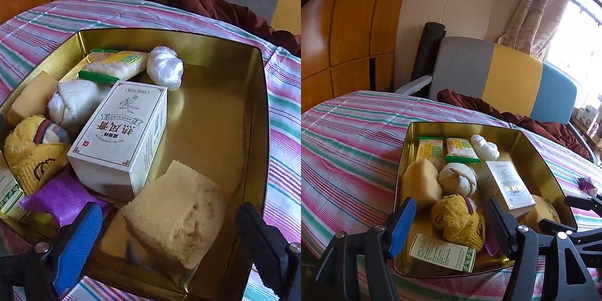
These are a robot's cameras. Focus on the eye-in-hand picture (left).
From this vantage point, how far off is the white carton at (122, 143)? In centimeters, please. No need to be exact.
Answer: About 15 centimeters.
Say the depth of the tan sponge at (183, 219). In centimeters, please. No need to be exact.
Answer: About 14 centimeters.
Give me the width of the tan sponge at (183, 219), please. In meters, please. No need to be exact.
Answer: About 0.06 meters.
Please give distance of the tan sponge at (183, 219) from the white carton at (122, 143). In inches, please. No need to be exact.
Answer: About 3 inches.
